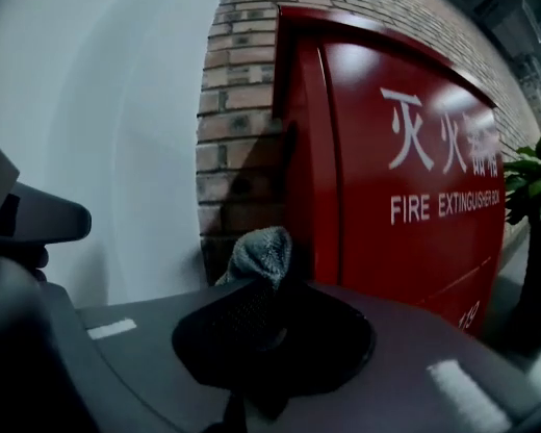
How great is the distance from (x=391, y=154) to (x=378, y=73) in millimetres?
65

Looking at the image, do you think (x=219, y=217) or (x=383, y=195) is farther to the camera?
(x=219, y=217)

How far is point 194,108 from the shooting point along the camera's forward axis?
0.247m

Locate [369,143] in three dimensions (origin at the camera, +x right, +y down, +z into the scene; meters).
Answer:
(0.061, -0.044, 0.079)

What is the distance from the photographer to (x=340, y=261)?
0.088m

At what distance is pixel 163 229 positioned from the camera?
0.191m

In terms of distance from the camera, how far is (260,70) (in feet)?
0.813

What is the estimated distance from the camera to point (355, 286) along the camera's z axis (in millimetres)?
90

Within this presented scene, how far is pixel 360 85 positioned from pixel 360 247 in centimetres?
10.6

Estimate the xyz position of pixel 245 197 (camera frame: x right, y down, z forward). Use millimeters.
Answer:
(-47, -35, 282)

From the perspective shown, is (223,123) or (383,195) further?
(223,123)

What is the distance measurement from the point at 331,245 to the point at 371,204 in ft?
0.114

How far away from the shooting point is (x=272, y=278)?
0.337ft

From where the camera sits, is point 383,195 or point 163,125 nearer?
point 383,195

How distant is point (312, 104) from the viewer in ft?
0.258

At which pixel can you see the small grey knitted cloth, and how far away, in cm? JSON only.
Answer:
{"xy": [259, 251], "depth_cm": 10.6}

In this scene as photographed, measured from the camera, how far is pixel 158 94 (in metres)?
0.152

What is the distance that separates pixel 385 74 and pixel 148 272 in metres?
0.297

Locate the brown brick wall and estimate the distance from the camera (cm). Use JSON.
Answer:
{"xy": [243, 93], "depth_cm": 25.6}
